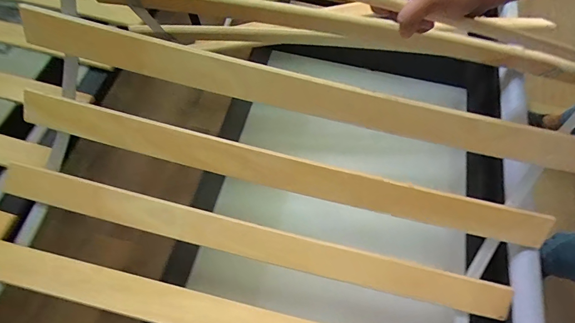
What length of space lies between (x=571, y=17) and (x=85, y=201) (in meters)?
1.32

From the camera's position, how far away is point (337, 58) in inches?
36.29

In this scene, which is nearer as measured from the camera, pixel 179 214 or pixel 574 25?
pixel 179 214

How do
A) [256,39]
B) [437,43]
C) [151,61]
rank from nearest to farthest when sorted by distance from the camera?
[151,61] → [437,43] → [256,39]

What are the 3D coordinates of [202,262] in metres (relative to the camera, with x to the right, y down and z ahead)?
(-0.163, 0.195, 0.682)

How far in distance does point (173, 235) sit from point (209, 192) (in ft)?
0.97

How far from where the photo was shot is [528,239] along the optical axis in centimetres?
48.5

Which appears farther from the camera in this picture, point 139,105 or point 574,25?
point 574,25

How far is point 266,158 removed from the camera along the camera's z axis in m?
0.47

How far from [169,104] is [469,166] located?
0.71 meters

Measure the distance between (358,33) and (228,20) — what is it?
20.4 cm

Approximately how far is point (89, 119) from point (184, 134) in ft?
0.42

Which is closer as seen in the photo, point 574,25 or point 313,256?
point 313,256

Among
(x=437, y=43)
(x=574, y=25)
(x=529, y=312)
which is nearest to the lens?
(x=529, y=312)

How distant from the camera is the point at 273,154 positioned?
468 mm

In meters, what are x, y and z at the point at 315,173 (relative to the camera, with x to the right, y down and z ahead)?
(0.037, 0.017, 0.472)

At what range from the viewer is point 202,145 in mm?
471

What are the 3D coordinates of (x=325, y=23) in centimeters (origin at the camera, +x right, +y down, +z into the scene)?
(5.7, -21.1, 53.7)

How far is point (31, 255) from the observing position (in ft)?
1.54

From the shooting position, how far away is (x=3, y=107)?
603mm

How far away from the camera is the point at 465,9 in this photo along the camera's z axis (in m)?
0.36

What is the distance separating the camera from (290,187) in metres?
0.48

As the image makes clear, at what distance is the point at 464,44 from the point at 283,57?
0.53 meters
